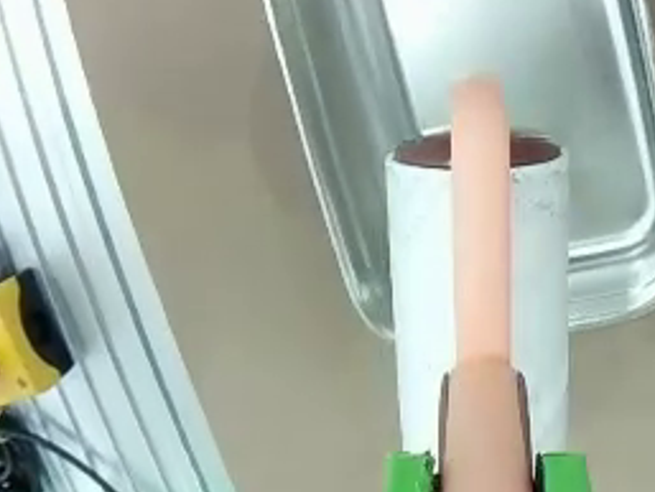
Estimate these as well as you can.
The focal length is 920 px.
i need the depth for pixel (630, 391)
381 millimeters
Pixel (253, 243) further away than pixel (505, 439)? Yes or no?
yes
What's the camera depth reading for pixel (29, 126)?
608 millimeters
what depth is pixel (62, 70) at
586 millimeters
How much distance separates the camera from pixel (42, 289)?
647 millimeters
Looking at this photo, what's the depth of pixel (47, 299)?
648 millimeters
